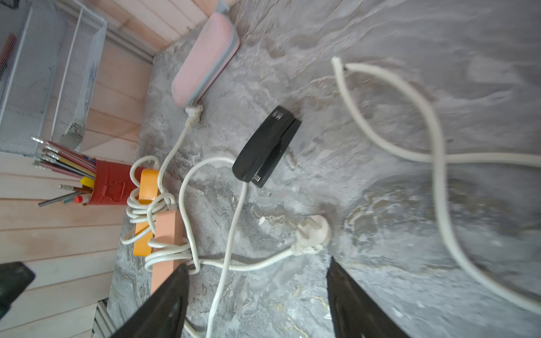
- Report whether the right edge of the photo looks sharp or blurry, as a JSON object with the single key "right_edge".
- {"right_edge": "blurry"}
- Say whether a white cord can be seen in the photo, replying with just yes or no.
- Yes
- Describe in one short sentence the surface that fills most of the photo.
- It is a grey surface with a marbled pattern.
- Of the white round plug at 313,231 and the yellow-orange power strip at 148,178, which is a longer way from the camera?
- Depth comparison of the white round plug at 313,231 and the yellow-orange power strip at 148,178: the farther is the yellow-orange power strip.
